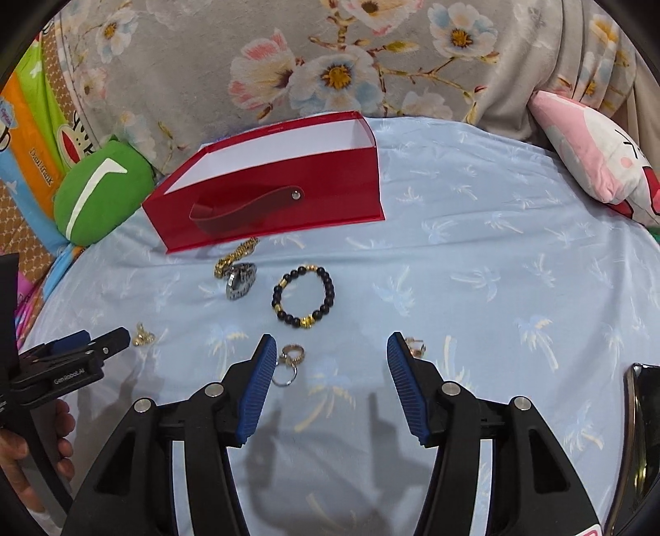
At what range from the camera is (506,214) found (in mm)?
273

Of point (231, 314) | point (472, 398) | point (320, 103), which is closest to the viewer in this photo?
point (472, 398)

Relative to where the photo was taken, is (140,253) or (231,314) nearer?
(231,314)

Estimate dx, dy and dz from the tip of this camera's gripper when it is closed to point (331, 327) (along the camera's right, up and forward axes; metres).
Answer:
(-0.001, -0.003, 0.071)

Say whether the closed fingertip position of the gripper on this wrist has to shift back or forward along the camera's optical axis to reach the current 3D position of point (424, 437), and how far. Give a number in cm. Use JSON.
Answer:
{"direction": "back", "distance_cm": 6.8}

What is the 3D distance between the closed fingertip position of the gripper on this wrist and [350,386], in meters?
0.05

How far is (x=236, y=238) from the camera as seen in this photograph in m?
0.32

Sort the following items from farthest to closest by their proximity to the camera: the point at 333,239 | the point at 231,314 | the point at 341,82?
the point at 341,82 → the point at 333,239 → the point at 231,314

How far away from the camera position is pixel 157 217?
0.29 m

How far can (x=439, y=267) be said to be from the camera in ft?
0.74

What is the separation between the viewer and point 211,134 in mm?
555

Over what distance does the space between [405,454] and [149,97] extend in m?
0.83

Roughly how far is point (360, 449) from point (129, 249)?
511mm

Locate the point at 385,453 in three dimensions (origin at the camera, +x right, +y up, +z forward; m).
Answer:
(0.032, -0.106, 0.125)

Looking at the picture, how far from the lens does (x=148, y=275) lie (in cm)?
29.3

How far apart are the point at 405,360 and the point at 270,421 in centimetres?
11.1

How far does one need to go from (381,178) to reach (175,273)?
33.1 cm

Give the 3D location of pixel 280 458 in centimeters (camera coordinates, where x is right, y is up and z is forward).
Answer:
(-3.3, -11.5, 13.0)

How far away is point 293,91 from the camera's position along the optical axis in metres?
0.48

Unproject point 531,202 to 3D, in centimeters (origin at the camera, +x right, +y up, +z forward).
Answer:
(30.4, 11.3, 28.7)

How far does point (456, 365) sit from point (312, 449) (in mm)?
112

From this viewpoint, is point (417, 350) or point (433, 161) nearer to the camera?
point (417, 350)

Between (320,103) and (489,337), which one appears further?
(320,103)

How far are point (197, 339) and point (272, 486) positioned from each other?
0.15 meters

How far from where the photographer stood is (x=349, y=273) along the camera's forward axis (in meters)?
0.24

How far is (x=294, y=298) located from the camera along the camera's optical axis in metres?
0.23

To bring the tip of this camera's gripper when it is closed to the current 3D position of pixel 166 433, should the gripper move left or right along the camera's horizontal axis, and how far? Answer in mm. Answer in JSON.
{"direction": "left", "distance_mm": 55}
